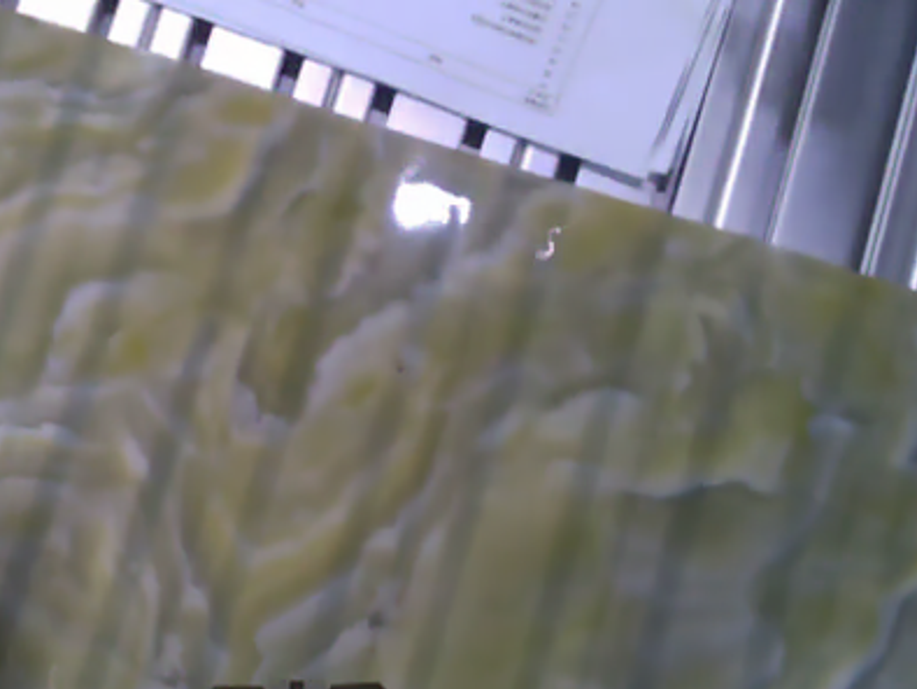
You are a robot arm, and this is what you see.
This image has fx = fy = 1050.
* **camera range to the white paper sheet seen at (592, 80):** 42.6 centimeters
